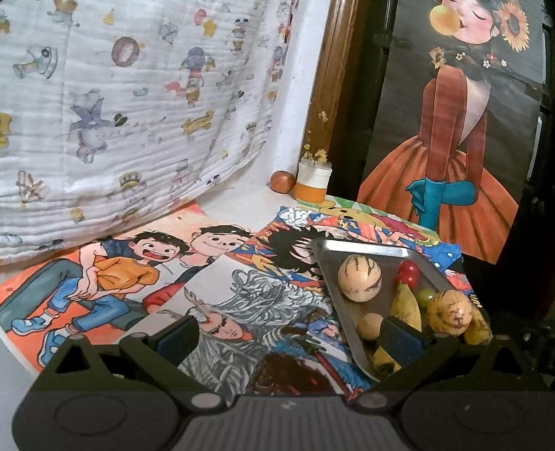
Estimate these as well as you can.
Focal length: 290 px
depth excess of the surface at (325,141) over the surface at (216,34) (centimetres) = 41
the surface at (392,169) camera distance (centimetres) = 91
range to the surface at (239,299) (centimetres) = 27
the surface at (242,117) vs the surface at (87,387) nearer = surface at (87,387)
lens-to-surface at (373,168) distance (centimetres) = 93
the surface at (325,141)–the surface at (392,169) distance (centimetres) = 31
